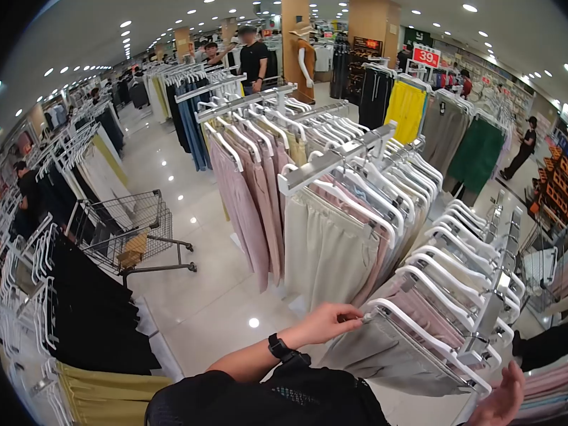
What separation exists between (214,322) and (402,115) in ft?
8.026

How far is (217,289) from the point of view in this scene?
1.726m

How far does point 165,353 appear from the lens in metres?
1.206

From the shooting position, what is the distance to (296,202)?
2.061ft

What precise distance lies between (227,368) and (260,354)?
80 millimetres

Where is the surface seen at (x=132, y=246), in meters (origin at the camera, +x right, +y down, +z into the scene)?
(-1.025, 0.218, 1.203)

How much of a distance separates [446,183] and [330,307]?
2.022 meters

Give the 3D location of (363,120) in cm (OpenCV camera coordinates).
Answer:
(83.1, -98.9, 206.6)

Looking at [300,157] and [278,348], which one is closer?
[278,348]

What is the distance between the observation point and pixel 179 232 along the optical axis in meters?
2.012

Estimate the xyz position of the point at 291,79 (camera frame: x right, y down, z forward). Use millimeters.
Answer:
(66, -1832, 2597)

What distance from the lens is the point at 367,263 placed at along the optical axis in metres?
0.548

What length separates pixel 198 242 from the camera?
1.931 meters

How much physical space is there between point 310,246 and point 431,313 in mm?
450

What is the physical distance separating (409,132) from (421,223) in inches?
51.26

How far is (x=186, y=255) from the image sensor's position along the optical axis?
181.4cm

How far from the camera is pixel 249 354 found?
0.367 meters

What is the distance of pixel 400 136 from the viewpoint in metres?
1.743

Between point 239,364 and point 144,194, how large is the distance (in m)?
1.500
